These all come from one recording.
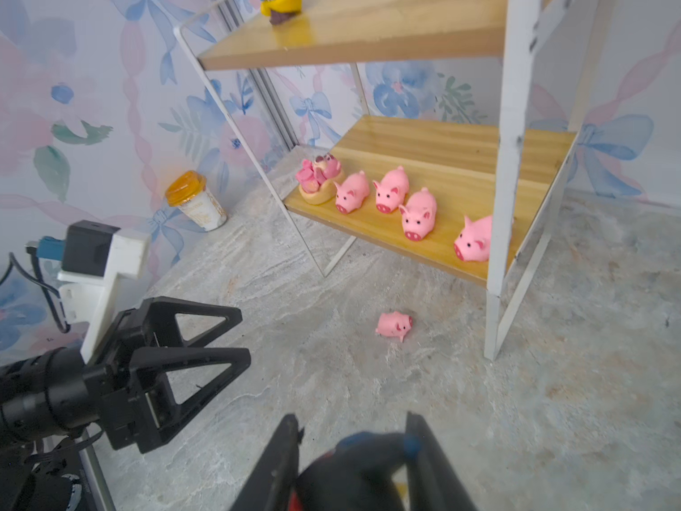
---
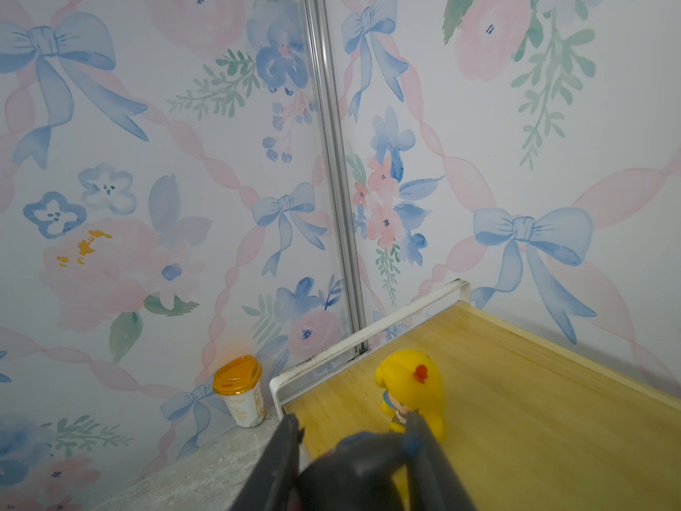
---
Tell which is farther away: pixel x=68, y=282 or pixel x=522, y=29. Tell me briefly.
Farther: pixel x=68, y=282

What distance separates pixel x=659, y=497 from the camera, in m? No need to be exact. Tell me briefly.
About 0.13 m.

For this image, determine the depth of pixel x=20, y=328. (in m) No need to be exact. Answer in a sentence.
It's about 0.47 m away.

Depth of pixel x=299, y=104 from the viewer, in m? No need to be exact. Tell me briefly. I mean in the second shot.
Approximately 0.61 m.

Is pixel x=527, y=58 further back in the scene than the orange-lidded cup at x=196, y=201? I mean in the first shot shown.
nope

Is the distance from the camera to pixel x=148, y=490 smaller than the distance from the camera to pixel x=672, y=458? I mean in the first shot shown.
nope

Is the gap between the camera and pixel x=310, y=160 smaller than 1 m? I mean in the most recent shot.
yep

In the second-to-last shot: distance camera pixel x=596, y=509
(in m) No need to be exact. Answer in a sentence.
Its depth is about 0.25 m.

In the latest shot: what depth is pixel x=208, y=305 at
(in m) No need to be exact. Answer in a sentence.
Pixel x=208, y=305 sits about 0.60 m away.

